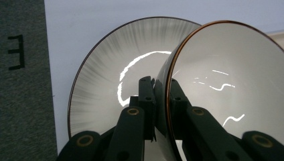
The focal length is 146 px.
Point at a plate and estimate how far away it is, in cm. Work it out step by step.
Pixel: (110, 67)
Endpoints: (68, 128), (163, 16)
Apparent size = sqrt((163 - 68)^2 + (128 - 16)^2) = 147 px
True size: about 13.7 cm
Depth = focal length * true size / apparent size = 146 * 13.7 / 147 = 13.6 cm
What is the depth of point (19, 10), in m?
0.796
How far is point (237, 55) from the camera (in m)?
0.100
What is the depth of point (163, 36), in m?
0.158
